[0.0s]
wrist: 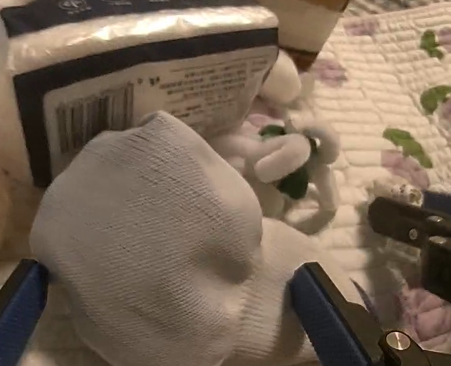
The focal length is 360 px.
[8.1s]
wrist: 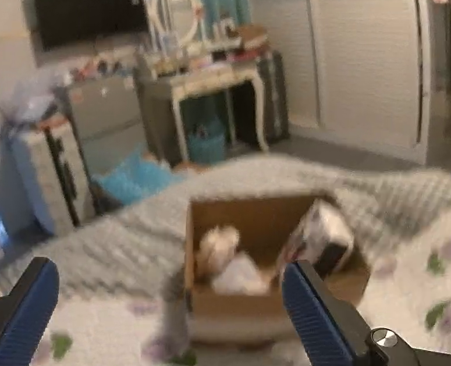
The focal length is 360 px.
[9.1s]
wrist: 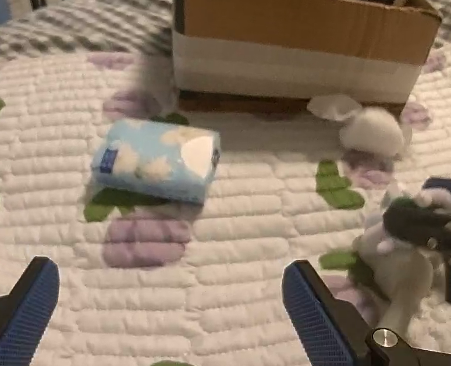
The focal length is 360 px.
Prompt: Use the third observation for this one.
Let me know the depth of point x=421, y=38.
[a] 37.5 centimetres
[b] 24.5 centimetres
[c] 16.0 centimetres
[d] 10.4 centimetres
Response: b

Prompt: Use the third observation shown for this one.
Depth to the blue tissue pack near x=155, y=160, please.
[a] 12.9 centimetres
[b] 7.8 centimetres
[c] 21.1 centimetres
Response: c

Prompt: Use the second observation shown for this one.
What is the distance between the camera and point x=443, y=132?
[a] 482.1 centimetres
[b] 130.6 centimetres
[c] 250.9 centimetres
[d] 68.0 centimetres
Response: c

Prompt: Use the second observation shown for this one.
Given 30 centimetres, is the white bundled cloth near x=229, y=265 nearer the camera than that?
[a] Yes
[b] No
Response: b

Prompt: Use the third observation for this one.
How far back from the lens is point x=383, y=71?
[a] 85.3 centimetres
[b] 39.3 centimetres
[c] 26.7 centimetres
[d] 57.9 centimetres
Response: c

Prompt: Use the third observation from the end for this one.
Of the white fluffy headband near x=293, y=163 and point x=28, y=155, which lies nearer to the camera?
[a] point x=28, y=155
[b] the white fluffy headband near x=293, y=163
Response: a

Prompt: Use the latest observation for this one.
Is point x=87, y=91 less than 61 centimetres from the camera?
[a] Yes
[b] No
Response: a

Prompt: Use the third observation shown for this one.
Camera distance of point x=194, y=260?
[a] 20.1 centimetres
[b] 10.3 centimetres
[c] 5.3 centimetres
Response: a

